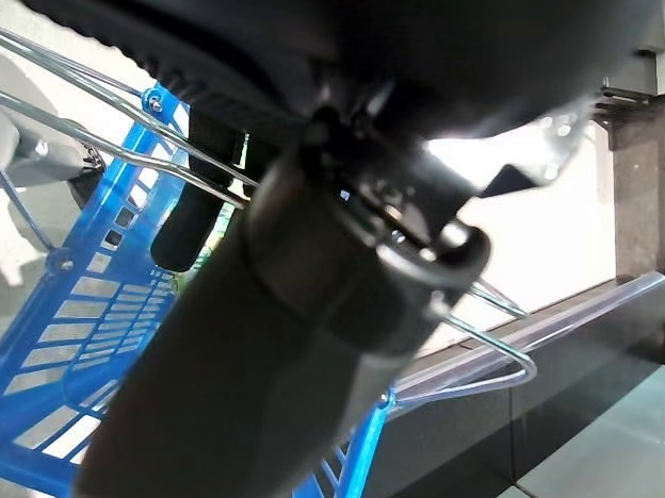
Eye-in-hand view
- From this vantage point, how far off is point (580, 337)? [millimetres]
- about 792 mm
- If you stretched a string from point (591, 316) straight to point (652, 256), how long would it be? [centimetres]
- about 50.1 cm
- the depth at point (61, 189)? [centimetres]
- about 44.0 cm
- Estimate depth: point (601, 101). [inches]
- about 35.0 in
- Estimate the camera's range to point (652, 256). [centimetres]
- about 106.4 cm
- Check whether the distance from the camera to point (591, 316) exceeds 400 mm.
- yep
